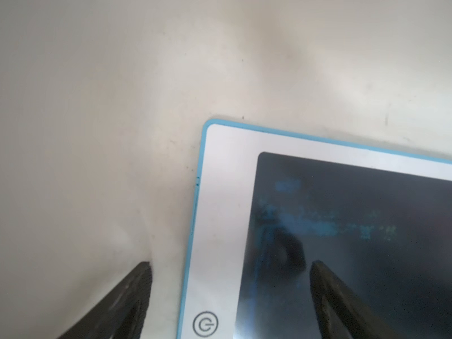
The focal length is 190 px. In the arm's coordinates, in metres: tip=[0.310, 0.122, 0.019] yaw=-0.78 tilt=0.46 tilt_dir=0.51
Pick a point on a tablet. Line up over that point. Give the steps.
Tablet: pixel (399, 218)
Going straight down, the gripper lands at: (232, 273)
Offset right in the image ≈ 0.093 m
Offset up in the image ≈ 0.023 m
Image right, in the arm's axes = (cos(yaw), sin(yaw)) = (cos(-0.78), sin(-0.78)) = (0.711, -0.703)
Image up, in the arm's axes = (-sin(yaw), cos(yaw)) = (0.703, 0.711)
Move = offset right × image right + offset up × image up = 0.093 × (0.711, -0.703) + 0.023 × (0.703, 0.711) = (0.082, -0.049) m
New position = tip + move = (0.310, 0.122) + (0.082, -0.049) = (0.392, 0.073) m
Distance to move = √(0.082² + (-0.049)²) = 0.096 m
Lined up before the move (within 0.02 m)? 0.096 ≥ 0.02, so no
